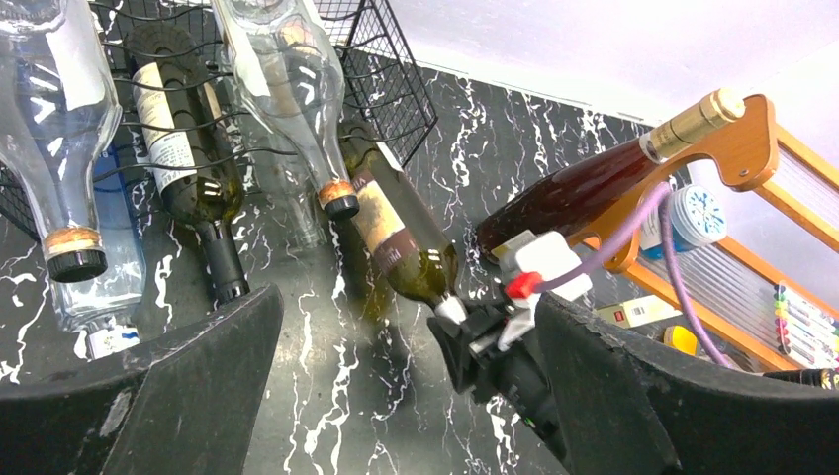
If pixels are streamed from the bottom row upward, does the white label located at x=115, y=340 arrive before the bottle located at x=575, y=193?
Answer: yes
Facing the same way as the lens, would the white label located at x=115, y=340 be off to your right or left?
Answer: left
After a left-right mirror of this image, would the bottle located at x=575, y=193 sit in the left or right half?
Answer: left
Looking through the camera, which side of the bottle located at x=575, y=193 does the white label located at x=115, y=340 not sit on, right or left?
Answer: right
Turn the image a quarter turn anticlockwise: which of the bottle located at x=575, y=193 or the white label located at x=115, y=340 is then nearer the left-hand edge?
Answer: the bottle
